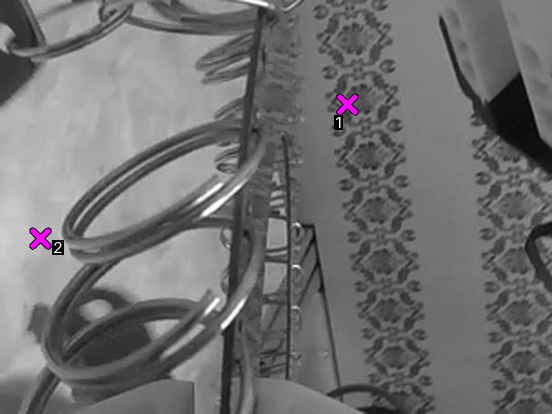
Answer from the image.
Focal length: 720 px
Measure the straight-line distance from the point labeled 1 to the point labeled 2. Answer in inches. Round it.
17
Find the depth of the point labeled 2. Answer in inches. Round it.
13
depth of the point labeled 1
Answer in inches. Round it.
28
